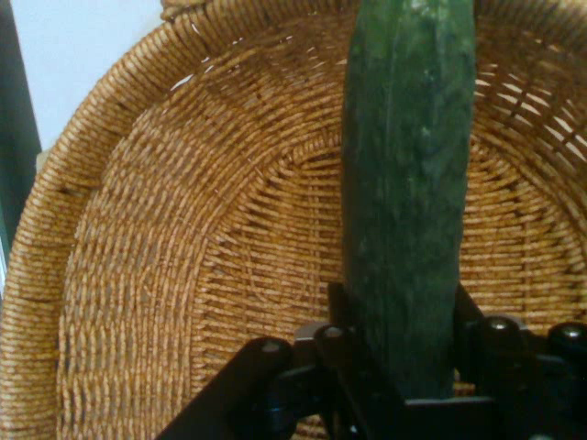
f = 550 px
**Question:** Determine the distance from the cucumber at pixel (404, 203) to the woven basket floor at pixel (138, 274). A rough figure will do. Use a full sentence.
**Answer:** distance from the cucumber at pixel (404, 203) to the woven basket floor at pixel (138, 274) is roughly 15 cm

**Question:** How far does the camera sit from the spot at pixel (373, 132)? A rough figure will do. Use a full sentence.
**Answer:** The camera is separated from the spot at pixel (373, 132) by 14 cm.

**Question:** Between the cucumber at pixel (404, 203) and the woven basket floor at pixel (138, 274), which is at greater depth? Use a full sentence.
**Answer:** Of the cucumber at pixel (404, 203) and the woven basket floor at pixel (138, 274), the one with the larger depth is the woven basket floor.

